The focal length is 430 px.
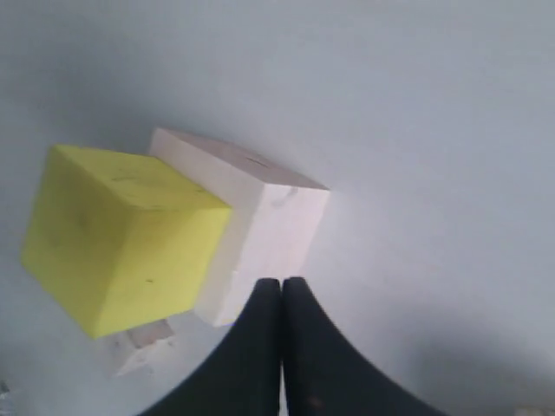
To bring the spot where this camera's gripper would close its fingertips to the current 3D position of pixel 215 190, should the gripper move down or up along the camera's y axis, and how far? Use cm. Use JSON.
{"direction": "up", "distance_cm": 3.4}

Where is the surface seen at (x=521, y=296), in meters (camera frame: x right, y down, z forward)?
(0.125, 0.054, 0.220)

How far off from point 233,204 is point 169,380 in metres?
0.20

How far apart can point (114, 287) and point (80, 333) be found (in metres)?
0.27

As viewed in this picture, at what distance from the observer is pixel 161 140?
236 millimetres

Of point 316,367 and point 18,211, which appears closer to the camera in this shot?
point 316,367

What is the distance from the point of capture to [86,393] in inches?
15.26

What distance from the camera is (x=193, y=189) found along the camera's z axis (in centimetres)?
21.1

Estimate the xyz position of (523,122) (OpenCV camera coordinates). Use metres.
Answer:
(0.128, -0.035, 0.223)

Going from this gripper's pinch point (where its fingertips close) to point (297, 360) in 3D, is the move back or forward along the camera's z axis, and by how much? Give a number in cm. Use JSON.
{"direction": "back", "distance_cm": 4.2}

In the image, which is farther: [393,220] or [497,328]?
[393,220]

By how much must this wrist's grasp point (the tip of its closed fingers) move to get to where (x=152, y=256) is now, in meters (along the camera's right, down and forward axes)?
(-0.052, -0.007, 0.056)

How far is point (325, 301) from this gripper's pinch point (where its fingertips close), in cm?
16.0

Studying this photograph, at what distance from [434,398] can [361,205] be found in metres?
0.11

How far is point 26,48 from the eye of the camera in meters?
0.44

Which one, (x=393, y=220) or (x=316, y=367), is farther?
(x=393, y=220)

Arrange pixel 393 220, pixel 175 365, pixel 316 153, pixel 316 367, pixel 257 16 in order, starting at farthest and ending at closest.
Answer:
pixel 175 365 → pixel 257 16 → pixel 316 153 → pixel 393 220 → pixel 316 367

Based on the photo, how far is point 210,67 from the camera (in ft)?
1.06

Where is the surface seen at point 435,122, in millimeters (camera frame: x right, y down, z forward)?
(91, -39, 244)

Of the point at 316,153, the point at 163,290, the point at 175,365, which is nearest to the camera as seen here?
the point at 163,290

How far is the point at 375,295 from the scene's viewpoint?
0.26 meters

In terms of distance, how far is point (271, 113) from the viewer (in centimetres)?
29.7

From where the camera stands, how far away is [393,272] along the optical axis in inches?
9.92

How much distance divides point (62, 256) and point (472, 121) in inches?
8.44

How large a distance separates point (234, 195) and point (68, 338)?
0.29 metres

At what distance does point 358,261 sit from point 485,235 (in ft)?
0.24

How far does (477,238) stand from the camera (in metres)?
0.23
